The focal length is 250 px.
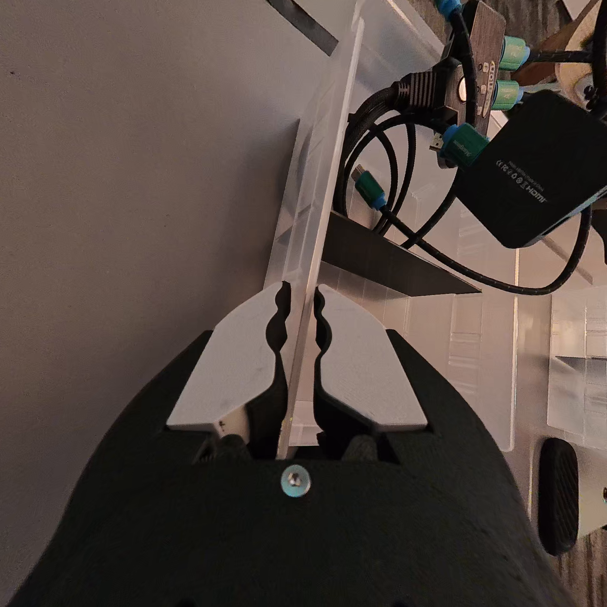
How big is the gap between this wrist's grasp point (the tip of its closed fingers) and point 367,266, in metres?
0.11

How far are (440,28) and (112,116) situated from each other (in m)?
2.56

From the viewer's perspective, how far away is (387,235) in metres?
0.28

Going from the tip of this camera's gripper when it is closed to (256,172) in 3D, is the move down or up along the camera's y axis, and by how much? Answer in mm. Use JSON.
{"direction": "up", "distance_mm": 104}

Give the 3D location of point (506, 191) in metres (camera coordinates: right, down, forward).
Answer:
(0.115, -0.064, 0.145)

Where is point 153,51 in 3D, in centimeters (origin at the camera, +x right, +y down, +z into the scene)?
(-11.0, -18.4, 18.6)

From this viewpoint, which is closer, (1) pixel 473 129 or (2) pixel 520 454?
(1) pixel 473 129

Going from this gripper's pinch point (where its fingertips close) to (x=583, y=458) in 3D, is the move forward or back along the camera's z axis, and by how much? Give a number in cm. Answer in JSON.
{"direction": "forward", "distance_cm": 41.6}

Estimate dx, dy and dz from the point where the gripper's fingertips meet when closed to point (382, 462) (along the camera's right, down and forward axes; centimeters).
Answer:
(1.7, 4.2, -9.1)

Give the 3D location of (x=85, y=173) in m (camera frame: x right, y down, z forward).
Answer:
(-0.138, -0.082, 0.162)

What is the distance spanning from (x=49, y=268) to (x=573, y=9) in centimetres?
537.6

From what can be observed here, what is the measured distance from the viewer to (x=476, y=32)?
174mm

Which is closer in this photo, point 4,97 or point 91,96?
point 4,97

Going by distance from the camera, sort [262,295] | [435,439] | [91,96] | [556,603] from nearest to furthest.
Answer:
[556,603] < [435,439] < [262,295] < [91,96]

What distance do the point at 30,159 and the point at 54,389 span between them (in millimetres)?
135

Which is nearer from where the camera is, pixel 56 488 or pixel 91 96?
pixel 56 488

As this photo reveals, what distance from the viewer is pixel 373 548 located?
0.137 ft

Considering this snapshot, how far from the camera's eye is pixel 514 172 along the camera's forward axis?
0.14 m

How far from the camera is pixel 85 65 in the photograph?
6.50 inches

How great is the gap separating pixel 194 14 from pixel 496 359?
386mm

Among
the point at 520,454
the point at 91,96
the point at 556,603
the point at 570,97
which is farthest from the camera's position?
the point at 520,454

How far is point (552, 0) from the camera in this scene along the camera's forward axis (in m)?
2.98

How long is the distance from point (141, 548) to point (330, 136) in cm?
17.7

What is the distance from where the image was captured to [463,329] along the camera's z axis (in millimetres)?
262

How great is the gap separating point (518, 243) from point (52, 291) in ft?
0.90

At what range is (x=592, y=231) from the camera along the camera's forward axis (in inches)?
28.53

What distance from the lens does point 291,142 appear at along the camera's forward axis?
0.24 metres
